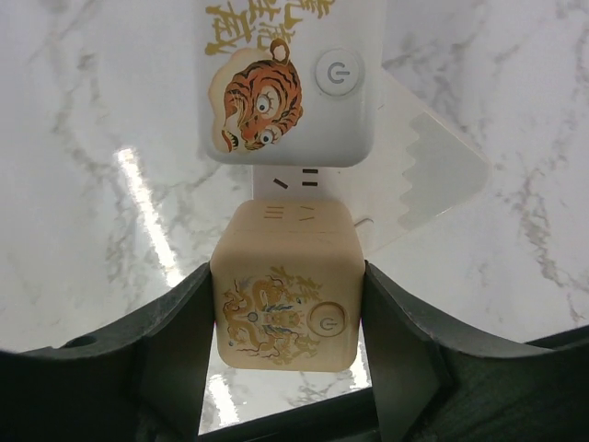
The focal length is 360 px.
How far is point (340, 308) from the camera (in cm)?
12.7
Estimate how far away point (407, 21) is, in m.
0.194
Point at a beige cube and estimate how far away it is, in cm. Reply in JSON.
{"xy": [287, 261], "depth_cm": 12.2}
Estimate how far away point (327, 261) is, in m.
0.122
